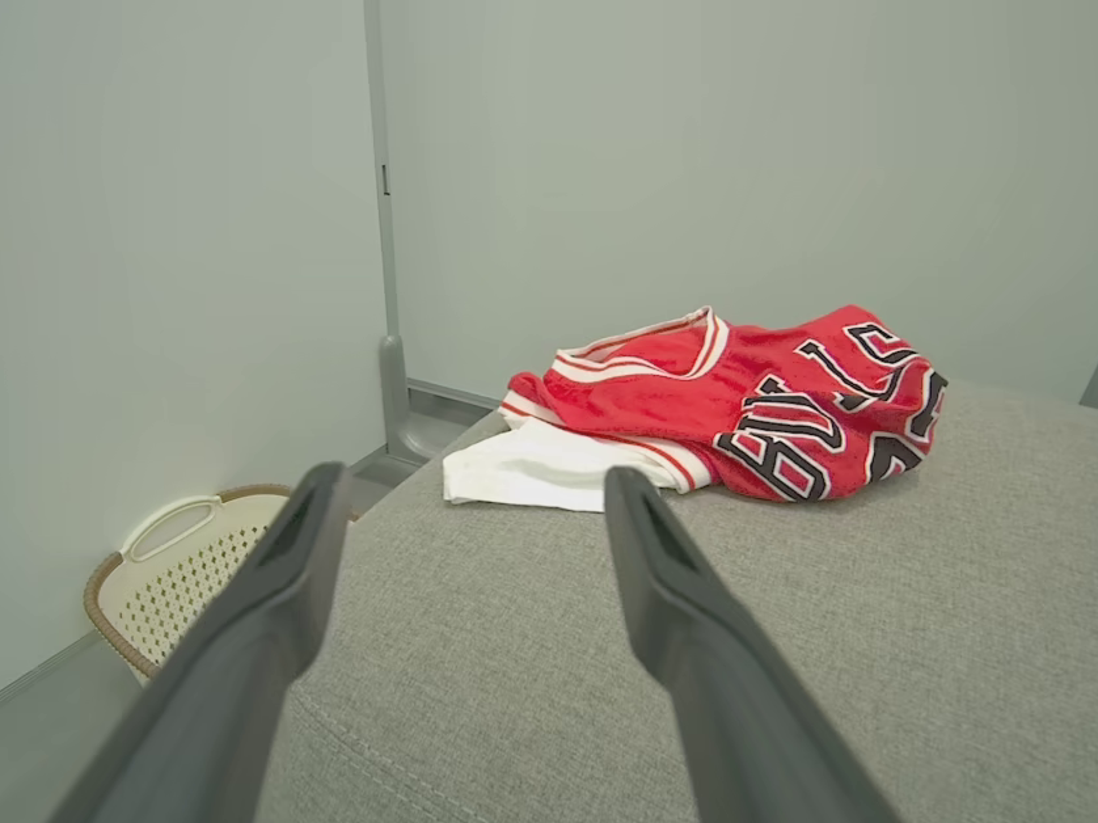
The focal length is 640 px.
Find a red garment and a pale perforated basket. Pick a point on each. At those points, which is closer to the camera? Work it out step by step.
Red garment: at (792, 410), depth ≈ 32.6 cm
Pale perforated basket: at (151, 587), depth ≈ 63.0 cm
Depths: 32.6 < 63.0
Closer: red garment
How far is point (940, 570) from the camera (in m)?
0.283
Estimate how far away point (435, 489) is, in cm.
37.6
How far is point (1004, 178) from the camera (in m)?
0.640
